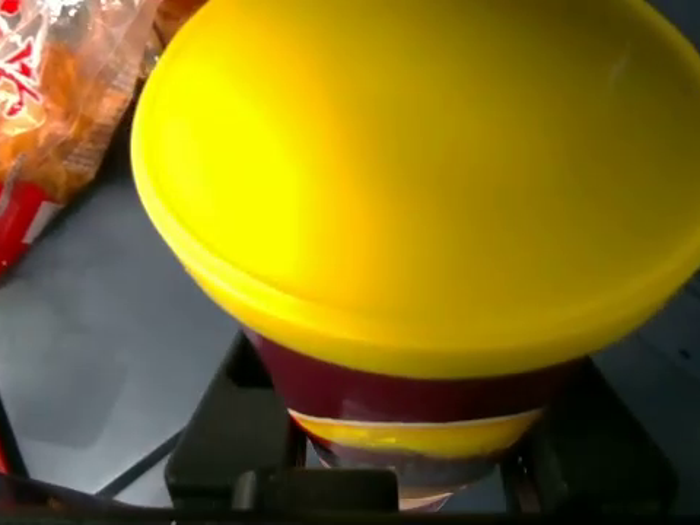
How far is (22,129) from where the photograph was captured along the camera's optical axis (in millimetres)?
279

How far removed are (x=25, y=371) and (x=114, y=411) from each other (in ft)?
0.204

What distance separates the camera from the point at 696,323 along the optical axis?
22.4 cm

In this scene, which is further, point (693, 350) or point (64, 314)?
point (64, 314)

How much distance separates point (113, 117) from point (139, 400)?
170 millimetres

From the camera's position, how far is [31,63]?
0.262m

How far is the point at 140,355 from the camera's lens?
268 mm

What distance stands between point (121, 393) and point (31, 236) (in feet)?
0.437

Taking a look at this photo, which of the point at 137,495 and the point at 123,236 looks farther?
the point at 123,236

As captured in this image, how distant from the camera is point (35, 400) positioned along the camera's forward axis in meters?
0.257

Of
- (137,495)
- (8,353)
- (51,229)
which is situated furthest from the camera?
(51,229)

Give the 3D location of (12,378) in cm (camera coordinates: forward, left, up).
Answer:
(26.5, 18.7, -6.4)

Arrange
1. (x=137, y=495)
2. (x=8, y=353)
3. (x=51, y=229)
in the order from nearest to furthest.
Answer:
(x=137, y=495)
(x=8, y=353)
(x=51, y=229)

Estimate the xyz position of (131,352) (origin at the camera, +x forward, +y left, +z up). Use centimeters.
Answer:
(26.9, 12.3, -5.1)

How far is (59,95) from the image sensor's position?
270 mm

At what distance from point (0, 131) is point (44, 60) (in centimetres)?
5.3

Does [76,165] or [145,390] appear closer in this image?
[145,390]

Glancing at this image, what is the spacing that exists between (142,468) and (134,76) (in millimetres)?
216

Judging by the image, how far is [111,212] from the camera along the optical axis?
1.076 ft

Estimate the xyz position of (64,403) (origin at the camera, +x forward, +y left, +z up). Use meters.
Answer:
(0.255, 0.152, -0.075)

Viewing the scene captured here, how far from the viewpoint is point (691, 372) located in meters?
0.240

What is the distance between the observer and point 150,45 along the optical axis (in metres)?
0.272

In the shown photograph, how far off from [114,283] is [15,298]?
0.199 ft
